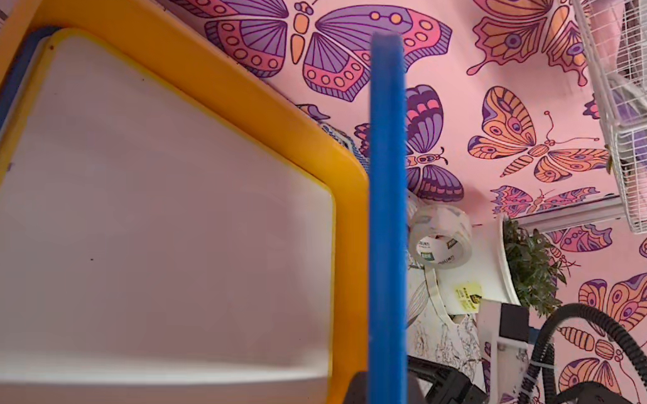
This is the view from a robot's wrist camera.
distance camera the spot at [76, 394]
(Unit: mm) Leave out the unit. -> 257
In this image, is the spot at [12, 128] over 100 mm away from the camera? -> yes
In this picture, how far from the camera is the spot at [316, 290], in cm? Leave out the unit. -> 44.0
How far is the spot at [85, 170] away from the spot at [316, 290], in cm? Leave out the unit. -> 23.3
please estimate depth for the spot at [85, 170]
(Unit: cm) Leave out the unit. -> 28.1
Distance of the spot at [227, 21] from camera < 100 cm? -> yes
